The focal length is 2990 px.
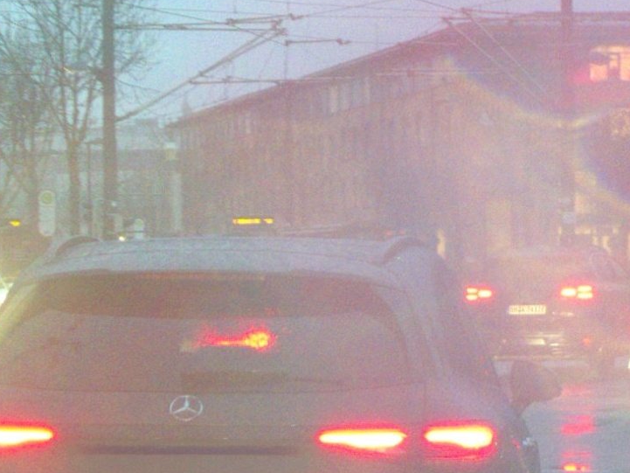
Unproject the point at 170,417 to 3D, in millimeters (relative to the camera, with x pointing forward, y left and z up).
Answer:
(7669, 370, -460)

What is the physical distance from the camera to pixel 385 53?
7.70m

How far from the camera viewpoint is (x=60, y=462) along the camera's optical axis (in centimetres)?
766

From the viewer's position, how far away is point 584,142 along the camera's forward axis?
7.70 m

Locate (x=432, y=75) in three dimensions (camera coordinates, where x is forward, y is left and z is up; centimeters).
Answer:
(765, -30, 41)

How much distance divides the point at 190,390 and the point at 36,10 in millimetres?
1042

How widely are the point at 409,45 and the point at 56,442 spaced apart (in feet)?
4.46

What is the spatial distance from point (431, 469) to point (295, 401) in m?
0.39

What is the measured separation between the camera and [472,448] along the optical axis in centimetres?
766

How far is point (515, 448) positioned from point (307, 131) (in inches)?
39.0

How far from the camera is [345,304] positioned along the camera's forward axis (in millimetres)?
7694

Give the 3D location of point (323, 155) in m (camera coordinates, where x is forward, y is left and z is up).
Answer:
(7.66, -0.02, 0.21)

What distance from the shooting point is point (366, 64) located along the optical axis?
770cm

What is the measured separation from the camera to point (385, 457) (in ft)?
25.3

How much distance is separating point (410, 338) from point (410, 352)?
76mm

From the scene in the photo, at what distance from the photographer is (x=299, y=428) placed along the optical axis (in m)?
7.68

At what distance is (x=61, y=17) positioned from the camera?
7755mm

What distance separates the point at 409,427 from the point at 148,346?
0.70 metres
